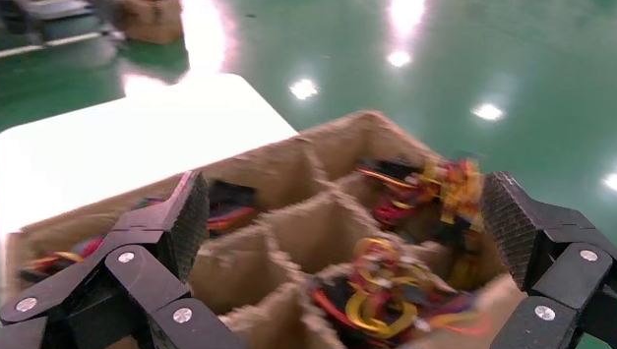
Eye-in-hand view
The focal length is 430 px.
camera to the divided cardboard box at (288, 150) distance pls
(in millimetres) A rough figure will do. Reply in plain English.
=> The divided cardboard box at (288, 150) sits 484 millimeters from the camera.
If you stretched a string from the power supply at (387, 298) straight to the divided cardboard box at (288, 150), how long would it be? (in millimetres) A rough figure will do. Reply in plain English.
=> The segment joining the power supply at (387, 298) and the divided cardboard box at (288, 150) has a length of 215 millimeters.
Please tell me the depth of the power supply at (387, 298) as seen from the camera. (in millimetres) A rough figure will do. Reply in plain English.
=> In this image, the depth of the power supply at (387, 298) is roughly 326 millimeters.
Give me the range from the camera to the surface at (51, 263). (in millimetres) A rough figure will do. Reply in plain English.
=> In camera coordinates, the surface at (51, 263) has a depth of 351 millimeters.
What's farther from the viewpoint: the surface at (390, 273) or the surface at (135, 199)? Reply in plain English.
=> For the surface at (390, 273) versus the surface at (135, 199), the deeper object is the surface at (135, 199).
Straight-line distance, the surface at (383, 187) to the surface at (218, 308)? (in millimetres) A rough figure will do. Reply in plain English.
=> distance from the surface at (383, 187) to the surface at (218, 308) is roughly 213 millimeters
camera to the surface at (218, 308) longer than camera to the surface at (240, 315)?
=> Yes.
